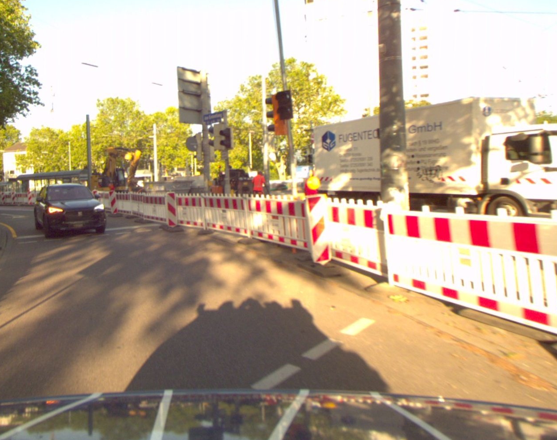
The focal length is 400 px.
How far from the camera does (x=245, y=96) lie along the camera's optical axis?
6112cm

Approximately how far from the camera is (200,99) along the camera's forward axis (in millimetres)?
15141

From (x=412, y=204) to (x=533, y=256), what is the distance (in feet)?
33.6

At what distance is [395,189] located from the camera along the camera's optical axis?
469 inches

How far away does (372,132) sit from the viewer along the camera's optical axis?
47.1 feet

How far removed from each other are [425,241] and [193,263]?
15.5 ft

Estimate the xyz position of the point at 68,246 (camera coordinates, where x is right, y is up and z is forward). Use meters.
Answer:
(-5.82, -0.78, 10.17)

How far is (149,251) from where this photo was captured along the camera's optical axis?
9435 mm

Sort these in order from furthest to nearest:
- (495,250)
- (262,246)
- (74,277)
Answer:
1. (262,246)
2. (74,277)
3. (495,250)

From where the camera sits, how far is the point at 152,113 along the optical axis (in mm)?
72490

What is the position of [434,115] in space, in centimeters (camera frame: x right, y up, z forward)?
(405, 295, 1260)

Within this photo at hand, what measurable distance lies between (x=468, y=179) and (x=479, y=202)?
3.75 feet

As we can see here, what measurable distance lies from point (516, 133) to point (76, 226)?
12.3m

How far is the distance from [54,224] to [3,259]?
7.05 feet

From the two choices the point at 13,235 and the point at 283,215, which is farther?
the point at 13,235

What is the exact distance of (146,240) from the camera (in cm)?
1094

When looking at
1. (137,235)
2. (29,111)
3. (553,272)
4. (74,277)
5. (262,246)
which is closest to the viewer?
(553,272)

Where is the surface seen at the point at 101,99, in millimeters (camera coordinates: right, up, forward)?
(-33254, 22600, 68604)

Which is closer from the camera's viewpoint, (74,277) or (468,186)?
(74,277)

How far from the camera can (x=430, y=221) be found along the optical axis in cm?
1500

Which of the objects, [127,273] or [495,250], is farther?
[127,273]

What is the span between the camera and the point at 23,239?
37.3 feet

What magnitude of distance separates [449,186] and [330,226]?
23.0 ft
